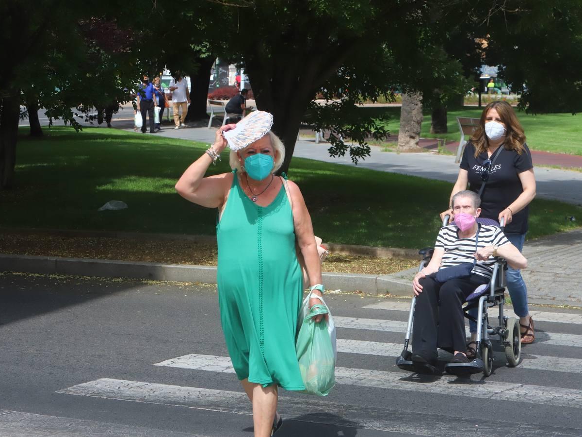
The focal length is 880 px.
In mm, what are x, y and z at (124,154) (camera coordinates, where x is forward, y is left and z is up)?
(21271, 4037, 1557)

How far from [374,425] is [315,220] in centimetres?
768

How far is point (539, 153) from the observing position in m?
24.7

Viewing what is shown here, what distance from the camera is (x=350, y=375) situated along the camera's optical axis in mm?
6261

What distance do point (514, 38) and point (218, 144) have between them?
10.5 meters

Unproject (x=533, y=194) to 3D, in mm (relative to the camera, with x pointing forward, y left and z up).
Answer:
(6704, -1845, 179)

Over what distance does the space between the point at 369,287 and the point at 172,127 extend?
83.8ft

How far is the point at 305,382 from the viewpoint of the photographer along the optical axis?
4337 mm

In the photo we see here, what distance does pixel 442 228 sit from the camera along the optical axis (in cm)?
642

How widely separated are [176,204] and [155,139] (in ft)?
44.4

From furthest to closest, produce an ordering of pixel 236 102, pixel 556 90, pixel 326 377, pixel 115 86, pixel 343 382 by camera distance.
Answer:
pixel 236 102
pixel 556 90
pixel 115 86
pixel 343 382
pixel 326 377

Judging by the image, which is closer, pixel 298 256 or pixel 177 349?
pixel 298 256

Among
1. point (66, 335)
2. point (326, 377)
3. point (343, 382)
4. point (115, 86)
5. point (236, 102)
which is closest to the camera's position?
point (326, 377)

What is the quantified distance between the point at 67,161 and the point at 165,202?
6.25 metres

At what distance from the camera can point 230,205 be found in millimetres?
4404

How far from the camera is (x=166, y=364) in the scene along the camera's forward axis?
649cm

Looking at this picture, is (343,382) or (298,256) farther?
(343,382)

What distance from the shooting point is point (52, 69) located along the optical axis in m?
12.2

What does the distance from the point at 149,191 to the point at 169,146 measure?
871 centimetres

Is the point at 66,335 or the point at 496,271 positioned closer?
the point at 496,271

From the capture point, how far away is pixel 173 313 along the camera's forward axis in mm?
8282

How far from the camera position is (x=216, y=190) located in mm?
4439

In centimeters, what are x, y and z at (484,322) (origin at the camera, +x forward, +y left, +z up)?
(615, -135, -72)
